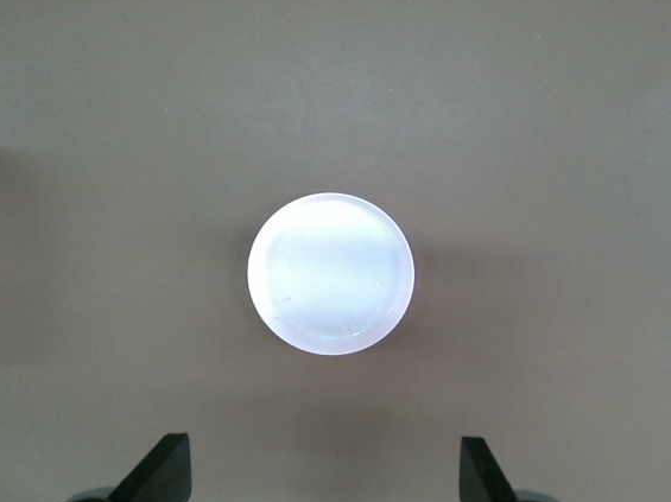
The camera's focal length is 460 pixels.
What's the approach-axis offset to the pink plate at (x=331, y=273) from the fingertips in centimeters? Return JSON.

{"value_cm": 36.5}

